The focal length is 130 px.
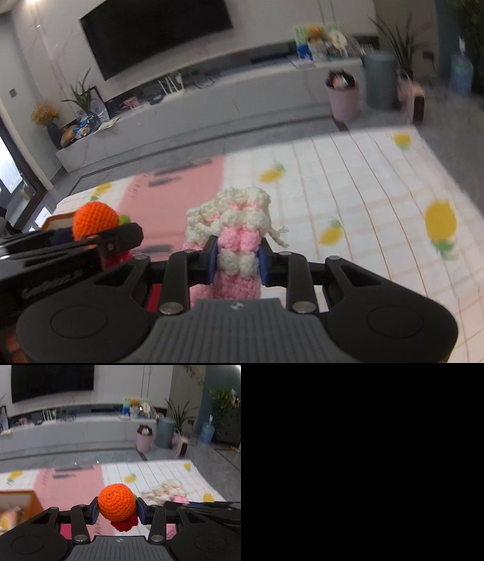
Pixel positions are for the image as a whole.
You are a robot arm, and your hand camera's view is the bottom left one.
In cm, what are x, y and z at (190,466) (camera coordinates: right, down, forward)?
(36.4, 1.7, 60.5)

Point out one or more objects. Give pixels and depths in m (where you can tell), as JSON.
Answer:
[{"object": "grey bin", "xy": [165, 431], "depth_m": 1.603}, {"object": "orange crochet ball", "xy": [116, 502], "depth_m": 0.113}, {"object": "orange box", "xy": [6, 506]}, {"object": "pink mat", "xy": [70, 485], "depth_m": 0.436}, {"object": "pink bin", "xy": [144, 439], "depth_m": 1.436}]

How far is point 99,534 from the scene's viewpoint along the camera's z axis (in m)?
0.302

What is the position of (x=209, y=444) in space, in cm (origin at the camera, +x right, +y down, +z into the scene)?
(179.1, -39.5, 216.9)

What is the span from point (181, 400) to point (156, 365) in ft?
2.406

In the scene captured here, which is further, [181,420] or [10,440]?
[181,420]

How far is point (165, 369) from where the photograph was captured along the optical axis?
150.2 centimetres

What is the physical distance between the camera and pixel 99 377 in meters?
1.434

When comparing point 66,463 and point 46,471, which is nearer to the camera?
point 46,471

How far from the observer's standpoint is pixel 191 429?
7.324 ft

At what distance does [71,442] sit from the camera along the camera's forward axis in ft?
5.298

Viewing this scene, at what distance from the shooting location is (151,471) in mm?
544

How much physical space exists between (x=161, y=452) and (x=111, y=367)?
131.3 centimetres

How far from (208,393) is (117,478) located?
255.4cm

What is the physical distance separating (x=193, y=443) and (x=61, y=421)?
7.097ft

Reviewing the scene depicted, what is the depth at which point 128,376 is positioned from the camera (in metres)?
1.505

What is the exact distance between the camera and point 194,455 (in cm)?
168.1

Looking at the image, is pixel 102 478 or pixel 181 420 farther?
pixel 181 420
